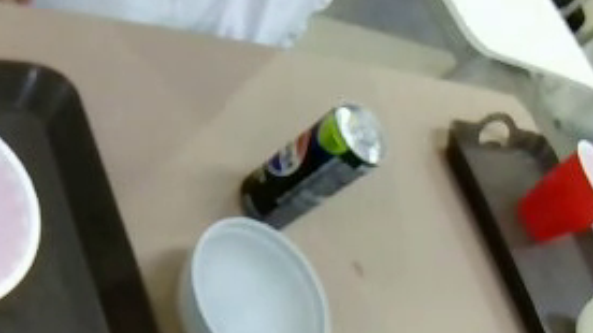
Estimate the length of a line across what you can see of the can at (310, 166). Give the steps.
Actual size ≈ 4.8 cm
Edges: (293, 140), (330, 195)
Apparent size = √((330 − 293)² + (195 − 140)²) = 66 px
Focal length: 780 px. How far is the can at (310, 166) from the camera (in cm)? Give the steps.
Depth = focal length × actual size ÷ apparent size = 780 × 4.8 ÷ 66 = 56.7 cm
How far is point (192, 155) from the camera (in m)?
0.595
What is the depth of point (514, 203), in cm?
92.2
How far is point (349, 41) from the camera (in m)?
2.665
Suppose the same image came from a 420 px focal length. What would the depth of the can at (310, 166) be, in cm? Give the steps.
Depth = focal length × actual size ÷ apparent size = 420 × 4.8 ÷ 66 = 30.5 cm
